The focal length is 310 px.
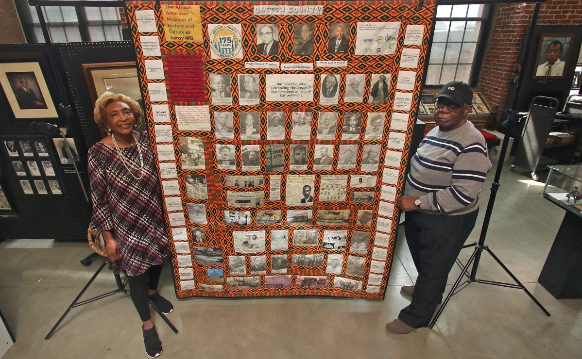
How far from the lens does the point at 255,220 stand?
223 cm

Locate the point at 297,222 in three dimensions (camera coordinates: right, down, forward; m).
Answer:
(0.04, 0.32, 2.26)

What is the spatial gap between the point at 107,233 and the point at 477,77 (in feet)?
22.7

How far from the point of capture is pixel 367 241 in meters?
2.31

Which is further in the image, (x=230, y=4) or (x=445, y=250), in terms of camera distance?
(x=445, y=250)

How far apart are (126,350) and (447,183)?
2.37 meters

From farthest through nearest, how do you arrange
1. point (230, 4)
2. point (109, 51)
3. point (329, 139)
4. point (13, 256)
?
point (13, 256)
point (109, 51)
point (329, 139)
point (230, 4)

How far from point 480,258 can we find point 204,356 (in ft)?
8.76

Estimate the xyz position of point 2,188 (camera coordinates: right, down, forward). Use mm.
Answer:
(-2743, 86, 2939)

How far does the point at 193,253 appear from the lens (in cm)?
232

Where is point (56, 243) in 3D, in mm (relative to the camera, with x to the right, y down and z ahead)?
(-2450, 671, 3227)

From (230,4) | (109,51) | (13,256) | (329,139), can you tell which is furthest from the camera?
(13,256)

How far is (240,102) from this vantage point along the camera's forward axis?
190 centimetres

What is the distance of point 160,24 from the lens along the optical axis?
1.72 meters

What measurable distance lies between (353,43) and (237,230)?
1444 millimetres

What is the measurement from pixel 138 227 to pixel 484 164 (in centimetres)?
211

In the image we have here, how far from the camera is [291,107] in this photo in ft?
6.34

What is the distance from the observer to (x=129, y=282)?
2.04m

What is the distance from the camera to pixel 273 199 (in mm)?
2175

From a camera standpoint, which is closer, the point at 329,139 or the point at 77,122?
the point at 329,139

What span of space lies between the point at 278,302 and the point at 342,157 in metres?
1.29

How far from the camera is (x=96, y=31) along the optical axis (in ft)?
16.3
